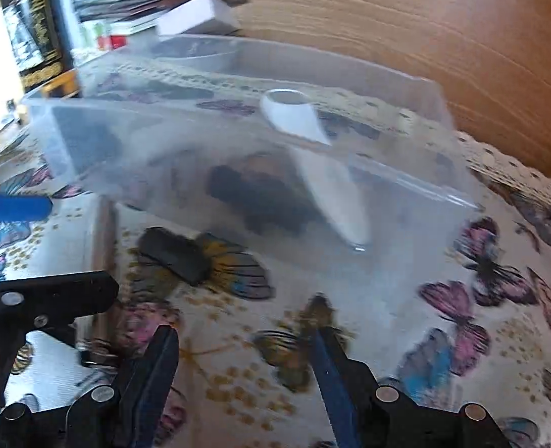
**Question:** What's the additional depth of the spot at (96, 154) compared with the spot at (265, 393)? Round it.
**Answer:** 4 cm

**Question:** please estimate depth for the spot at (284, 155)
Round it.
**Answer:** 11 cm

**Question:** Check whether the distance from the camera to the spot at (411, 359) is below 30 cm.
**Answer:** yes

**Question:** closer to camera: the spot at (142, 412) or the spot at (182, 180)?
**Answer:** the spot at (142, 412)

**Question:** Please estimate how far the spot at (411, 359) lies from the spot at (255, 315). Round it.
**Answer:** 8 cm

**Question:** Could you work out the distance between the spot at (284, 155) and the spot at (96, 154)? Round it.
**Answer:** 11 cm

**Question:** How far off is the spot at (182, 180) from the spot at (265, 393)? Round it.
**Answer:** 10 cm

